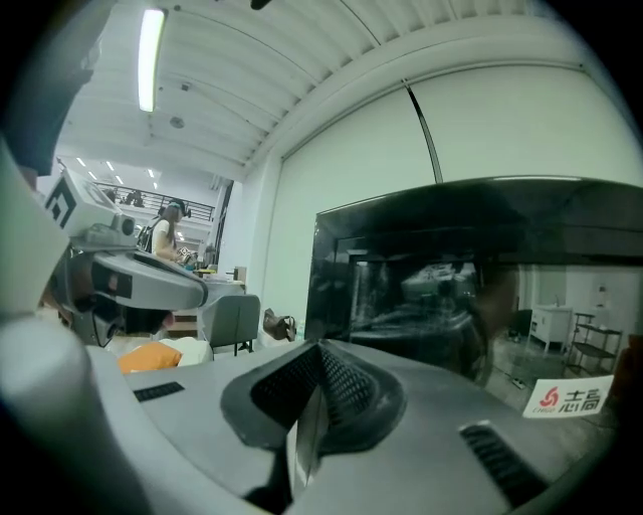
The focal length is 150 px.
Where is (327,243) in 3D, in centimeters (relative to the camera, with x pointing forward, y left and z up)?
(12.0, -0.5, 1.4)

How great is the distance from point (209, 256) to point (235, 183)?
9.804ft

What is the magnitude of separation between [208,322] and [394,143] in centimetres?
171.2

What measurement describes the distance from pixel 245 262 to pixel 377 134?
185.9 centimetres

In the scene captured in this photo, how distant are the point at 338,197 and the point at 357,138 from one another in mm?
549

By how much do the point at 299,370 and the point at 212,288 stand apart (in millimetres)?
1696

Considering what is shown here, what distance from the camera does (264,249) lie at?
1767 mm

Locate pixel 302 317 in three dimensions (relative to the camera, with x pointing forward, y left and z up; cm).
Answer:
(118.7, 14.6, -45.2)

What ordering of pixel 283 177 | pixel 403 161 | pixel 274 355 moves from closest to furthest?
pixel 274 355
pixel 403 161
pixel 283 177

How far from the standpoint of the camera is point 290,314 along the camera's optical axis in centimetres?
131.0

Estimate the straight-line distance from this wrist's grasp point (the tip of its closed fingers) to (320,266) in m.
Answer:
0.052

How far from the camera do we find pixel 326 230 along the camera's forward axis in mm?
120

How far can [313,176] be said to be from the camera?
4.383ft

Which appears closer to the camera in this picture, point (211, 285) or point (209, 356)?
point (209, 356)

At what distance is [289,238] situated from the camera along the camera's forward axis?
1.477 metres

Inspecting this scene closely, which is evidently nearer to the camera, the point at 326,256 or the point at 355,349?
the point at 355,349

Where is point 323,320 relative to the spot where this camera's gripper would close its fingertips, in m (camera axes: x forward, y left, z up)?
(0.008, -0.009, 0.007)

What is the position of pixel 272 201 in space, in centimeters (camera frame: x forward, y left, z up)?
(182.0, 61.7, 77.0)

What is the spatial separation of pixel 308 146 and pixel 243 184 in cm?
163.0

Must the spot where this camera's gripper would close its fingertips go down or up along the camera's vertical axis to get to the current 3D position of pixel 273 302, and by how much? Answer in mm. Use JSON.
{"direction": "down", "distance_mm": 378}

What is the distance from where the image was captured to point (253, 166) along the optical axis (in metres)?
2.186

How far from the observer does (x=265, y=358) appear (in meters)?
0.078

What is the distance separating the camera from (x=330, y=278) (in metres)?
0.119

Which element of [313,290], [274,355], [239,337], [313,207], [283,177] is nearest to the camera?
[274,355]

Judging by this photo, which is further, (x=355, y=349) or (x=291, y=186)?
(x=291, y=186)

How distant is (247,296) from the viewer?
3.258ft

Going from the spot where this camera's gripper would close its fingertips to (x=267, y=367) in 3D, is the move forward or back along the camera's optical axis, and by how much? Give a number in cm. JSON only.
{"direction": "back", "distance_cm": 3.8}
